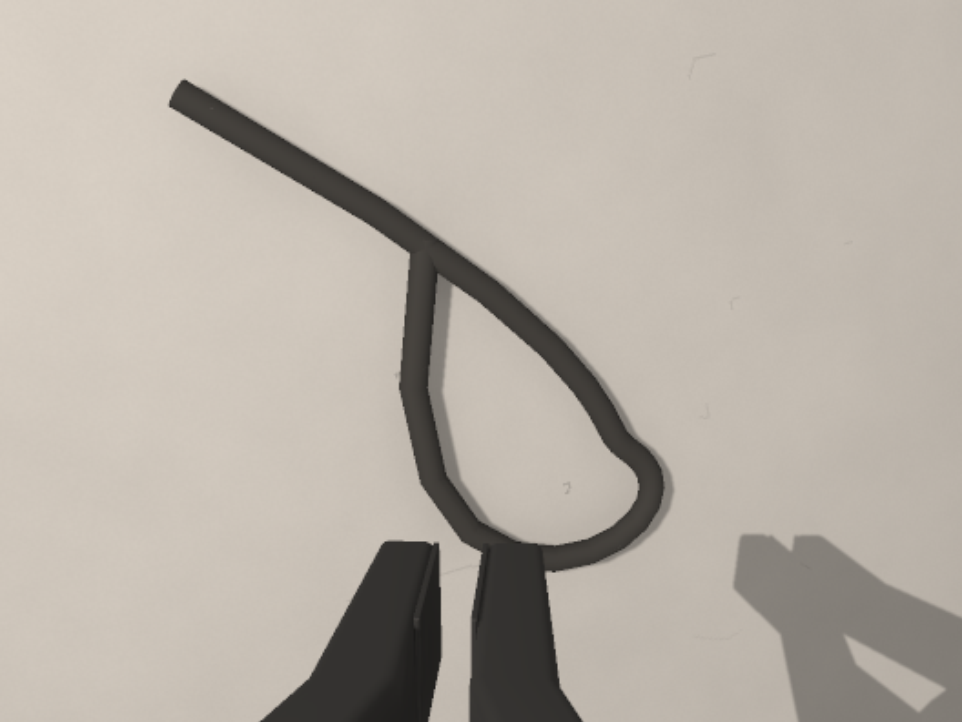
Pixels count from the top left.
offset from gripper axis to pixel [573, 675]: Right by 0.015 meters and down by 0.090 meters
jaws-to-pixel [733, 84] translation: Right by 0.052 meters, up by 0.056 meters and forward by 0.128 meters
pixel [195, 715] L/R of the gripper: Left
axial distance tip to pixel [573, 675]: 0.104 meters
